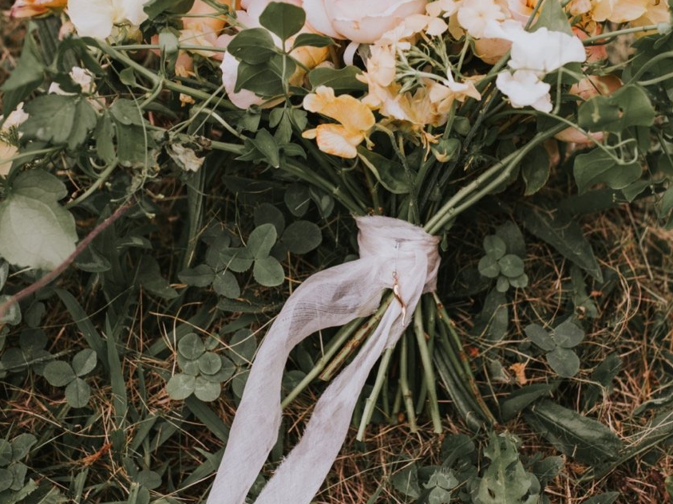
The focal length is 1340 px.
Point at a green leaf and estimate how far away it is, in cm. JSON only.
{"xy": [576, 434], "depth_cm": 74.8}
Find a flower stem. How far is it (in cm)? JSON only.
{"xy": [427, 370], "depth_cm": 73.2}
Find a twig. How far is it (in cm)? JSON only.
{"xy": [54, 272], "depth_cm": 61.4}
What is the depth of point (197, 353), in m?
0.75
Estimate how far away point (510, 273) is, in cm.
76.7
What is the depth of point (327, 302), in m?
0.72
